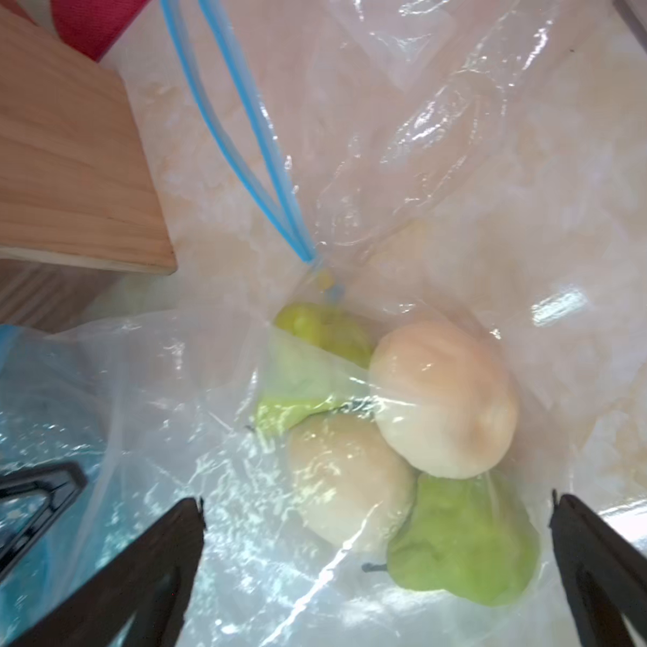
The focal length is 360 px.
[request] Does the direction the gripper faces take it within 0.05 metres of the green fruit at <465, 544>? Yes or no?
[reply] No
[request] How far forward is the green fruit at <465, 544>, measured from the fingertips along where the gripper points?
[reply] Approx. 0.053 metres
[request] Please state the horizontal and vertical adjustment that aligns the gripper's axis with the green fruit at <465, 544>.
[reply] Right 0.046 metres, down 0.091 metres
